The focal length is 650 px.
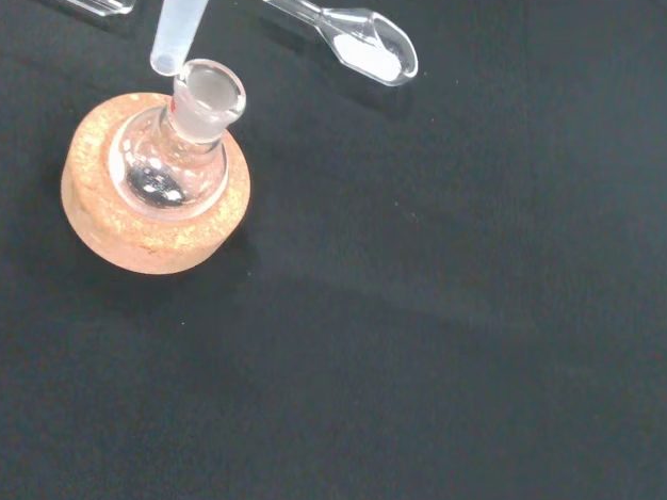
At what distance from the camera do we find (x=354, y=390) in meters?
0.325

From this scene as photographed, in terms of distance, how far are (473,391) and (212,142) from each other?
20.3cm

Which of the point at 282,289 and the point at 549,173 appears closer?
the point at 282,289

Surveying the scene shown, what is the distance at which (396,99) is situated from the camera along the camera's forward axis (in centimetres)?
41.6

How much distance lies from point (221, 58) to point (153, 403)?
0.625ft

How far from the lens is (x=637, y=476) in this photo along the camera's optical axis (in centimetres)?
40.0

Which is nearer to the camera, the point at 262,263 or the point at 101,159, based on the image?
the point at 101,159

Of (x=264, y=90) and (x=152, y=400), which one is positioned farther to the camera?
(x=264, y=90)

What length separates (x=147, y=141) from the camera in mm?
264

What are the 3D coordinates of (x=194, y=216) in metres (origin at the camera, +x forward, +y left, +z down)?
(0.280, 0.060, -0.014)

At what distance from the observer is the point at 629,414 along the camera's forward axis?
41.6 centimetres

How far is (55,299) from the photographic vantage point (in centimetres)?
27.2

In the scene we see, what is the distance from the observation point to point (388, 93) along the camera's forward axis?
0.415m

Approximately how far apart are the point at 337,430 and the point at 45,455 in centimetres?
12.8

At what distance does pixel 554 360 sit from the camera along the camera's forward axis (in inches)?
15.78

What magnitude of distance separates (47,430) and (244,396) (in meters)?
0.082

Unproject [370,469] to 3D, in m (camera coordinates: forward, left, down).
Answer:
(0.314, -0.018, 0.106)
